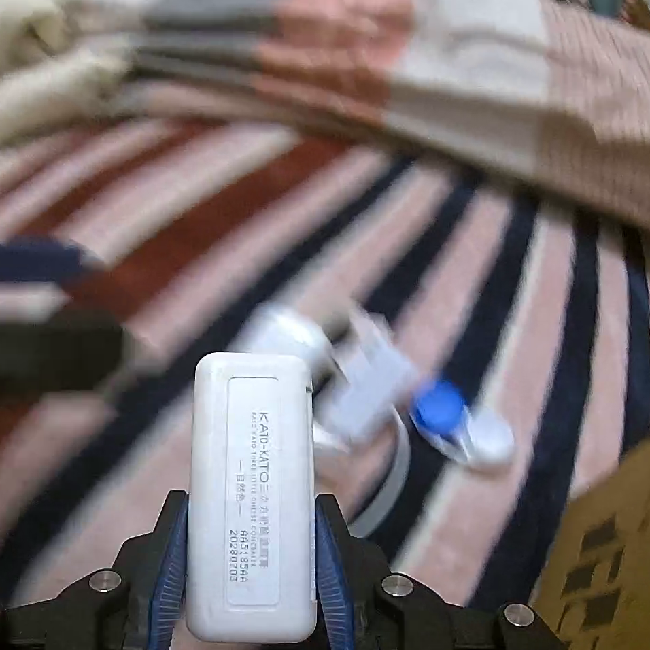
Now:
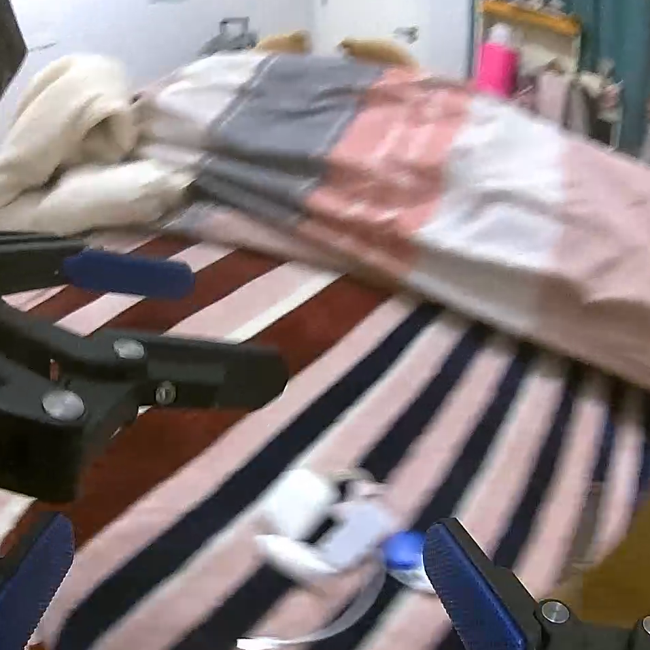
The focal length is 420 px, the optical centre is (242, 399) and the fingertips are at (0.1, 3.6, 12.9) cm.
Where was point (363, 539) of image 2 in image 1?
[376, 401]
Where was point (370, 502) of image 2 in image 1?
[383, 347]
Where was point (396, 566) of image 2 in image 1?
[433, 430]
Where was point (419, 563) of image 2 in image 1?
[463, 424]
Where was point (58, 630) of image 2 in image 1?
out of view
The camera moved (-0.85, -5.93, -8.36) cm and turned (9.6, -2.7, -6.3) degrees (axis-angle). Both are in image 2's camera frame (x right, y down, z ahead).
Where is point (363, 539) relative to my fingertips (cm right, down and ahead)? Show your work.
In image 1: (376, 401)
Lens distortion: too large to triangulate
Estimated depth ≈ 27.5 cm
Right of the camera ≈ 8.5 cm
Down from the camera ≈ 9.9 cm
From the fingertips = (right, down, depth) − fingertips = (8.5, 9.9, 27.5) − (0.1, 3.6, 12.9) = (8.4, 6.3, 14.6) cm
If I closed now, would that point be between the fingertips? no
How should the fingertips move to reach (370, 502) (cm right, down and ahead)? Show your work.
In image 1: (383, 347)
Lens distortion: too large to triangulate
Estimated depth ≈ 29.1 cm
Right of the camera ≈ 9.3 cm
Down from the camera ≈ 7.6 cm
From the fingertips = (right, down, depth) − fingertips = (9.3, 7.6, 29.1) − (0.1, 3.6, 12.9) = (9.2, 4.0, 16.2) cm
If I closed now, would that point be between the fingertips? no
